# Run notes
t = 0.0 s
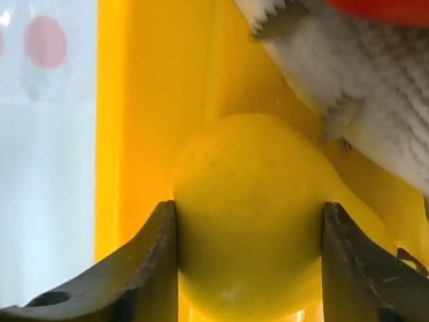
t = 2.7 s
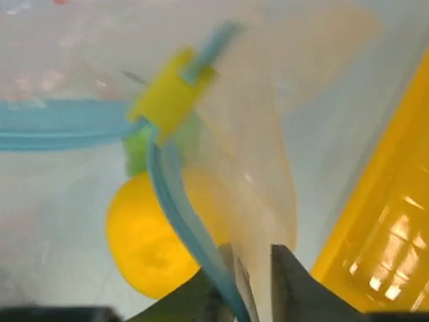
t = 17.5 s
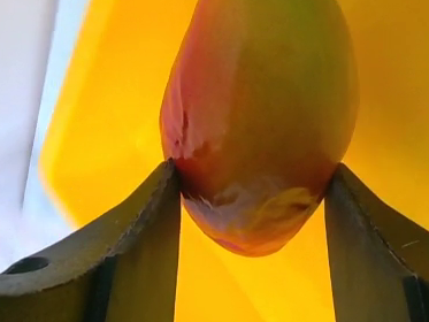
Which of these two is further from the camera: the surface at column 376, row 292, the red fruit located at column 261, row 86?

the red fruit located at column 261, row 86

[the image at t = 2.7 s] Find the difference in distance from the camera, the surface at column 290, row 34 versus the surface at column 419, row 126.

around 67 millimetres

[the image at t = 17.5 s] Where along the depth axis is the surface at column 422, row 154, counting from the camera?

around 189 millimetres

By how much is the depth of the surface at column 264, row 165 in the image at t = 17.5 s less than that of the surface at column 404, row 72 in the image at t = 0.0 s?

24 millimetres

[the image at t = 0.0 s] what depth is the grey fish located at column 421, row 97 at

around 145 millimetres

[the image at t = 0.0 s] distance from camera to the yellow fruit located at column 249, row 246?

around 135 millimetres

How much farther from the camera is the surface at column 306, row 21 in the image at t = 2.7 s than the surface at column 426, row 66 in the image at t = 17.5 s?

225 millimetres

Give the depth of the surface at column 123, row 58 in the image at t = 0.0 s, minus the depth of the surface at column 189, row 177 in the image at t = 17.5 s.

25 millimetres

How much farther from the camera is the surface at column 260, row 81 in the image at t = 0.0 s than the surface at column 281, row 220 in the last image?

67 millimetres

